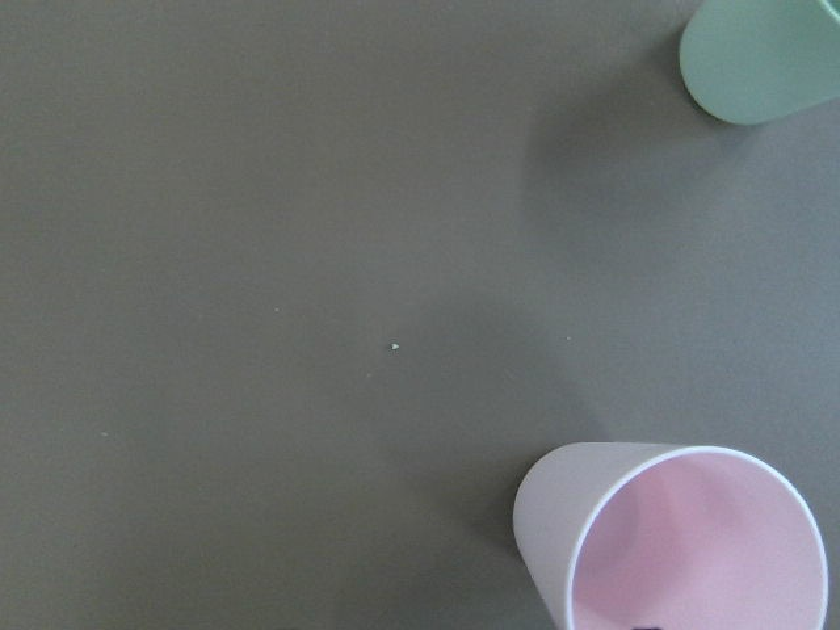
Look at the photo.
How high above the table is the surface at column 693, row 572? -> 3.2 cm
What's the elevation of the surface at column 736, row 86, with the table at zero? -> 2.9 cm
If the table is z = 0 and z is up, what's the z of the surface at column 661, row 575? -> 2.2 cm
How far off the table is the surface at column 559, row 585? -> 6.4 cm
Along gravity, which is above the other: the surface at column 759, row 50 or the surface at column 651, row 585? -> the surface at column 759, row 50
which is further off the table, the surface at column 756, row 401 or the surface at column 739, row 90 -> the surface at column 739, row 90
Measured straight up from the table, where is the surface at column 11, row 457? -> 0.0 cm
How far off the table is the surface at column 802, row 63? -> 6.0 cm
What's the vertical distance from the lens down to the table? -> 23.5 cm
